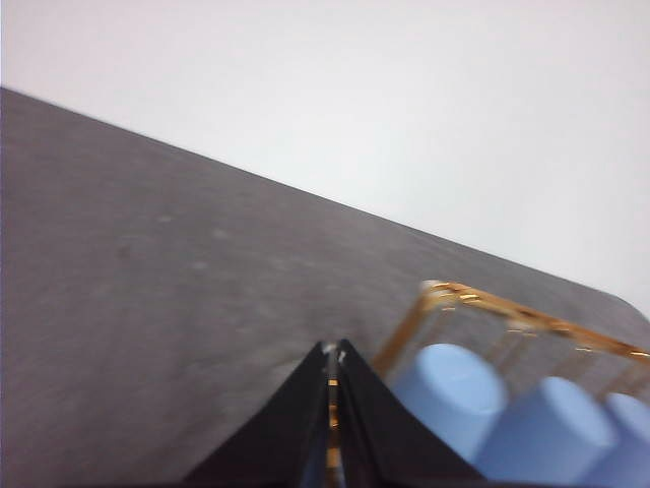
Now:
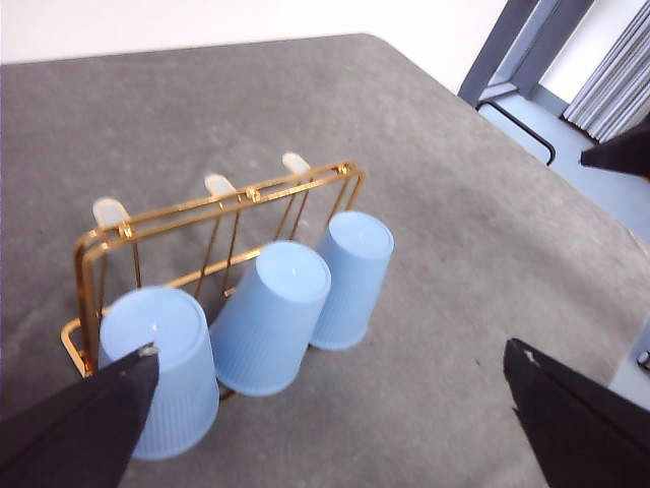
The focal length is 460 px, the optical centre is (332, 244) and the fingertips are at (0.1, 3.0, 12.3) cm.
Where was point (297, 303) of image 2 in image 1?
[581, 438]
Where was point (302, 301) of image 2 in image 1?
[587, 439]
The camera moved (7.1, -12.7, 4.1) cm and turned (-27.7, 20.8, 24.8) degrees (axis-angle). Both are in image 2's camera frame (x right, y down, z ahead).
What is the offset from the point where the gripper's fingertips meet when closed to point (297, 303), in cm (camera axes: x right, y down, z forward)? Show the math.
Match in image 1: (581, 438)
Lens distortion: small
Without the rotation = (581, 438) rotated by (27.7, -20.8, -24.8) degrees = (395, 131)
Parallax in y = 131 − 303 = -172 px
Pixels from centre = 131 − 244 = -113 px
Depth = (focal length × move down − pixels from centre × move ahead) ÷ parallax = (460 × (-12.7) − (-113) × 4.1) ÷ (-172) = (-5842 − (-463.3)) ÷ (-172) = -5378.7 ÷ (-172) = 31.3 cm
Right of the camera = (x − centre x) × depth ÷ focal length = (297 − 332) × 31.3 ÷ 460 = -2.4 cm
Down from the camera = (y − centre y) × depth ÷ focal length = (303 − 244) × 31.3 ÷ 460 = 4.0 cm
From the fingertips = (right, down, depth) − fingertips = (-2.4, 4.0, 31.3) − (0.1, 3.0, 12.3) = (-2.5, 1.0, 19.0) cm
Is that point where the fingertips would close? no
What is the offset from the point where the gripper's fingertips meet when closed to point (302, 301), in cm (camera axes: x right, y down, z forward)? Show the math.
Match in image 1: (587, 439)
Lens distortion: small
Without the rotation = (587, 439) rotated by (27.7, -20.8, -24.8) degrees = (399, 130)
Parallax in y = 130 − 301 = -171 px
Pixels from centre = 130 − 244 = -114 px
Depth = (focal length × move down − pixels from centre × move ahead) ÷ parallax = (460 × (-12.7) − (-114) × 4.1) ÷ (-171) = (-5842 − (-467.4)) ÷ (-171) = -5374.6 ÷ (-171) = 31.4 cm
Right of the camera = (x − centre x) × depth ÷ focal length = (302 − 332) × 31.4 ÷ 460 = -2.0 cm
Down from the camera = (y − centre y) × depth ÷ focal length = (301 − 244) × 31.4 ÷ 460 = 3.9 cm
From the fingertips = (right, down, depth) − fingertips = (-2.0, 3.9, 31.4) − (0.1, 3.0, 12.3) = (-2.1, 0.9, 19.1) cm
Is that point where the fingertips would close? no
